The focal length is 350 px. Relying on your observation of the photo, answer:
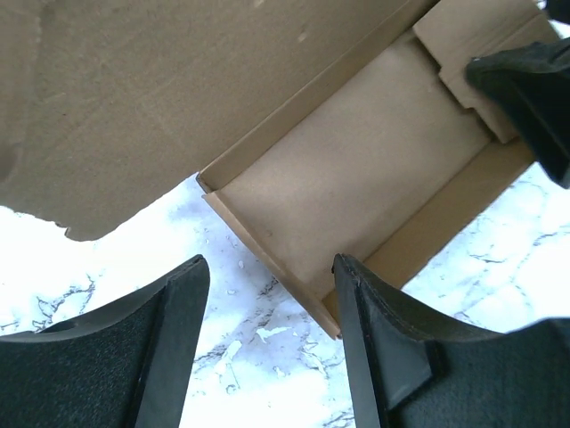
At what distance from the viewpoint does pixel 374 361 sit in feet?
0.280

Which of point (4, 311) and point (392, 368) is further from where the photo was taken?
point (4, 311)

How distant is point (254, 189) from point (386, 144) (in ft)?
0.281

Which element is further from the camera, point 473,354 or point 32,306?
point 32,306

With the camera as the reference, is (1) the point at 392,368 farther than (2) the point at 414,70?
No

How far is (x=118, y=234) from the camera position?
7.63 inches

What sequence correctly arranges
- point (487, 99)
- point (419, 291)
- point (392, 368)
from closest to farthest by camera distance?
point (392, 368) → point (487, 99) → point (419, 291)

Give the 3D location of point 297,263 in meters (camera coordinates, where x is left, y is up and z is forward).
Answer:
(-0.006, -0.026, 0.206)

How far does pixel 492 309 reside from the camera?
23.1 cm

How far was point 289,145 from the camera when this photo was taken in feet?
0.670

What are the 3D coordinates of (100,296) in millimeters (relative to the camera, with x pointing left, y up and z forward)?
(105, -43, 194)

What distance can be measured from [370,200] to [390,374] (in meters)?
0.150

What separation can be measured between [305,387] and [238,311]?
6.4 cm

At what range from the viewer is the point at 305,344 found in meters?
0.212

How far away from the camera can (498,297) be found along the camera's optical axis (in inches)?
9.10

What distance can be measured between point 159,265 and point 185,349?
96mm

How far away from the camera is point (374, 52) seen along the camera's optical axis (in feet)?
0.642

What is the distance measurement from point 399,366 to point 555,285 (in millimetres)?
236

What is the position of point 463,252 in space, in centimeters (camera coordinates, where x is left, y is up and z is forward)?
(-11.4, -2.2, 22.6)

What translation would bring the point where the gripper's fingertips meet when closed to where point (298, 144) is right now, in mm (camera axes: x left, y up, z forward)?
(-13, 62, 56)

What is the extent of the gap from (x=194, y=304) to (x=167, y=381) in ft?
0.100

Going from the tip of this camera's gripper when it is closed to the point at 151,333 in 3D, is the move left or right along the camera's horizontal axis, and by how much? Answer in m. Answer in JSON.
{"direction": "left", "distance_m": 0.026}

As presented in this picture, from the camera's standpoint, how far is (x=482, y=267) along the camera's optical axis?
22.8cm

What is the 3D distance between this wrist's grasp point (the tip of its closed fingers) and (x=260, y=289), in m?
0.063

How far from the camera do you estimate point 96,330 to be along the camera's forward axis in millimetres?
69

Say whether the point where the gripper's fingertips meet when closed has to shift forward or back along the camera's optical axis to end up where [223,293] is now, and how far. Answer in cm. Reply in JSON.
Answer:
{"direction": "forward", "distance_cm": 5.5}

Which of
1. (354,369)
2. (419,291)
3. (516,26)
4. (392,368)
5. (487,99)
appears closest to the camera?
(392,368)
